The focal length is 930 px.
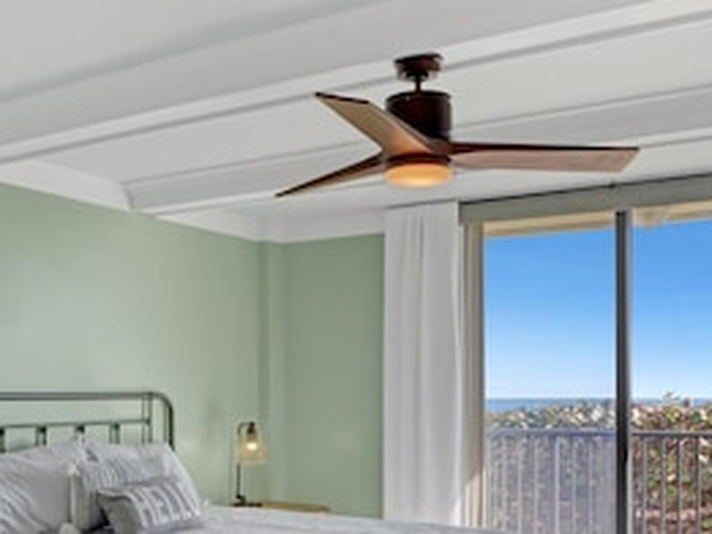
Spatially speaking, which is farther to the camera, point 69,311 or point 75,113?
point 69,311

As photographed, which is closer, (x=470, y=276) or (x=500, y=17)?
(x=500, y=17)

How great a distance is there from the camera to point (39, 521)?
157 inches

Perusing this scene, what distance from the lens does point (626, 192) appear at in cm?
544

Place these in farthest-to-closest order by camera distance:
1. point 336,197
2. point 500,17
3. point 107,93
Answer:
1. point 336,197
2. point 107,93
3. point 500,17

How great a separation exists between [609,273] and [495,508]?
6.02ft

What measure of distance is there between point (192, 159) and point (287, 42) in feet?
6.06

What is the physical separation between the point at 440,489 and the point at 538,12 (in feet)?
11.6

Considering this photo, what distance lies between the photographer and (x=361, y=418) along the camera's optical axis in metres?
6.25

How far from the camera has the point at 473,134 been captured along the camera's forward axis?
14.6ft

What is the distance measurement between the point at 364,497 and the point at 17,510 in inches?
110

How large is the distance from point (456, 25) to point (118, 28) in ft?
3.69

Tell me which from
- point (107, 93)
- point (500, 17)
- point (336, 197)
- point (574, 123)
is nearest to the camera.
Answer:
point (500, 17)

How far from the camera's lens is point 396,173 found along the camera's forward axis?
10.4 ft

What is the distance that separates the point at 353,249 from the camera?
253 inches

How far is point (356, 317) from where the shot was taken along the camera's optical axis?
6.37m

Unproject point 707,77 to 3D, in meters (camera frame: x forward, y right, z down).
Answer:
(3.98, 1.37, -0.73)

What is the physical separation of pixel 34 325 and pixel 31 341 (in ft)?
0.29

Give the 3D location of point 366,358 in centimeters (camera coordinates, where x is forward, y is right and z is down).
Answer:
(630, 6, 63)

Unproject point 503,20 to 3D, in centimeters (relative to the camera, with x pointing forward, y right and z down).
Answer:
(288, 41, -70)

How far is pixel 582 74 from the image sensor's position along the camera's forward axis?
382 centimetres

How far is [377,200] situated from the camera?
19.5 feet

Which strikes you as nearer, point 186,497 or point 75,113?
point 75,113
